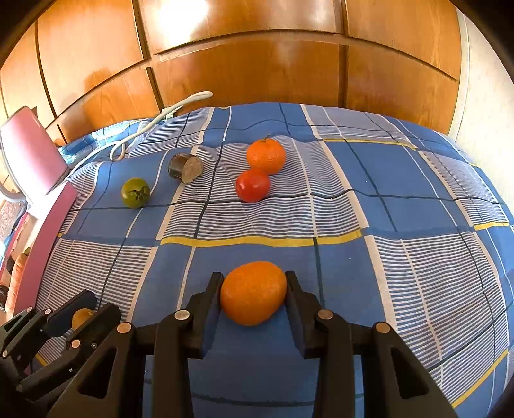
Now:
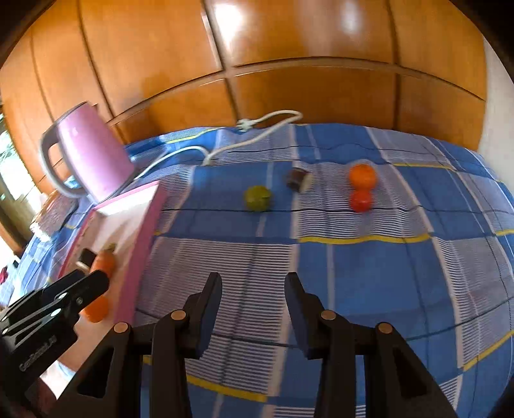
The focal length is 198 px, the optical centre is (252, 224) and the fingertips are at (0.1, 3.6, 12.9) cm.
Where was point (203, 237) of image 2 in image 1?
[87, 238]
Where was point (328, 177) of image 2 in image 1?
[226, 161]
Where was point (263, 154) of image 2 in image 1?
[170, 142]
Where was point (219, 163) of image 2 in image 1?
[127, 157]
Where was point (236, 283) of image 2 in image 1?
[96, 290]
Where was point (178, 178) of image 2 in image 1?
[88, 177]
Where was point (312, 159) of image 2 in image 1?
[218, 141]
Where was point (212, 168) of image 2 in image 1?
[113, 164]
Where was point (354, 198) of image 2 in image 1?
[239, 184]
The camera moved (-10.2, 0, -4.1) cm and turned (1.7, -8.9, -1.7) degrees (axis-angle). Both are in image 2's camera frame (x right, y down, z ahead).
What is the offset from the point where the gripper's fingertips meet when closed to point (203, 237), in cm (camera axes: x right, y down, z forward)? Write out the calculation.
Match in image 1: (87, 238)
Lens distortion: too large to triangulate
Estimated depth: about 23.4 cm
Right of the camera = (x - centre x) * depth / focal length = (203 - 252) * 23.4 / 198 = -5.8 cm
Down from the camera = (y - centre y) * depth / focal length = (237 - 224) * 23.4 / 198 = 1.5 cm
From the fingertips = (right, down, depth) - fingertips = (-5.8, 1.5, 23.4) - (0.1, 3.6, 12.9) = (-5.9, -2.1, 10.5) cm
If I closed now, would that point be between the fingertips? no
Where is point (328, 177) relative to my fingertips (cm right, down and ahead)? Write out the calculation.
Match in image 1: (226, 161)
Lens distortion: too large to triangulate
Estimated depth: about 26.5 cm
Right of the camera: about 10.9 cm
Down from the camera: about -6.7 cm
From the fingertips = (right, down, depth) - fingertips = (10.9, -6.7, 26.5) - (0.1, 3.6, 12.9) = (10.8, -10.3, 13.6) cm
If I closed now, would that point be between the fingertips? no
